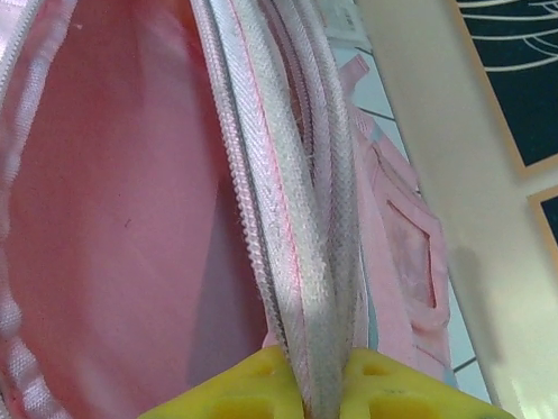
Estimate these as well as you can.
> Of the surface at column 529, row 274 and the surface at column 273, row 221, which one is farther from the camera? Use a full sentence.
From the camera's viewpoint, the farther of the surface at column 273, row 221 and the surface at column 529, row 274 is the surface at column 529, row 274.
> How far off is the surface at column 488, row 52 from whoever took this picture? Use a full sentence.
The surface at column 488, row 52 lies at roughly 51.7 cm from the camera.
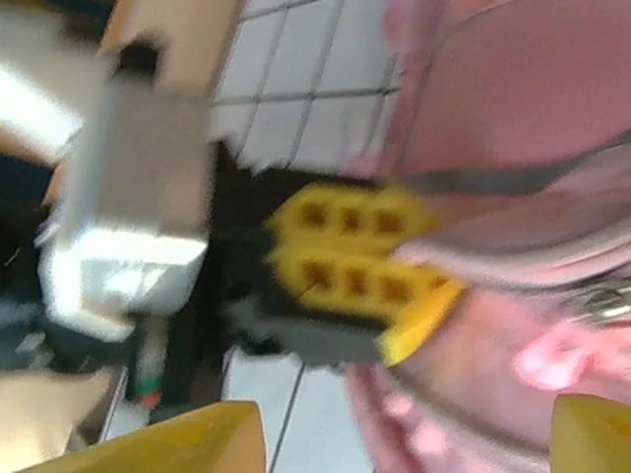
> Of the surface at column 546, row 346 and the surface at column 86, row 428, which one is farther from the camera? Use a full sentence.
From the camera's viewpoint, the farther of the surface at column 86, row 428 and the surface at column 546, row 346 is the surface at column 86, row 428.
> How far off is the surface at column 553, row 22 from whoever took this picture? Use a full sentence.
The surface at column 553, row 22 lies at roughly 25.1 cm from the camera.
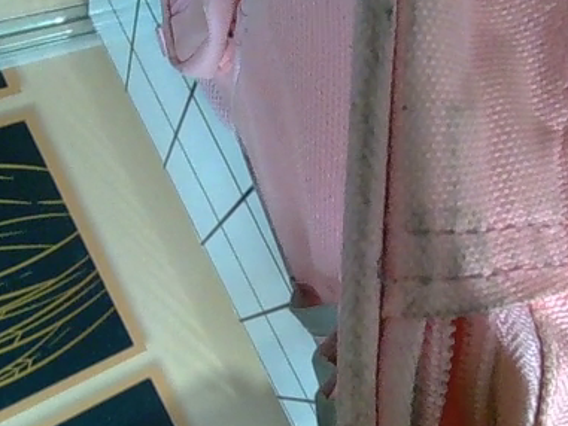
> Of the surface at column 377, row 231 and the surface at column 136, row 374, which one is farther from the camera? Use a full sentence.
From the camera's viewpoint, the farther of the surface at column 136, row 374 and the surface at column 377, row 231 is the surface at column 136, row 374.
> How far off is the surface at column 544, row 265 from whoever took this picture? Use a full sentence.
The surface at column 544, row 265 lies at roughly 7.8 cm from the camera.
